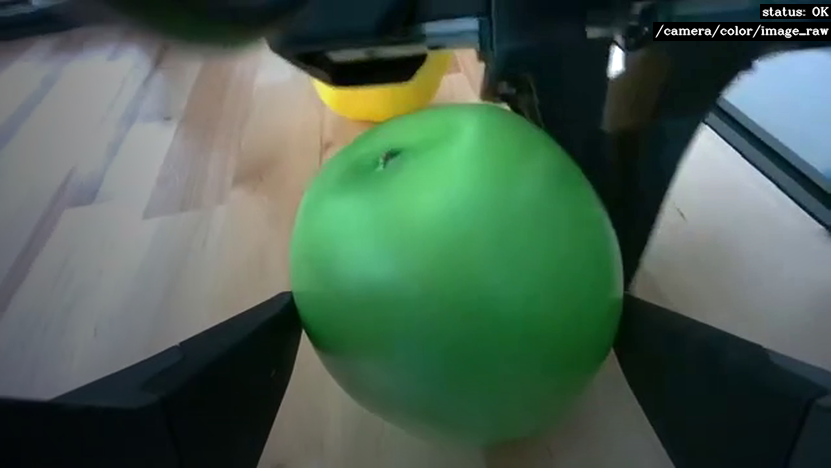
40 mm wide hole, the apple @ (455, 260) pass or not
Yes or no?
No
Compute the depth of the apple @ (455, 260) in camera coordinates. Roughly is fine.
Approx. 75 mm
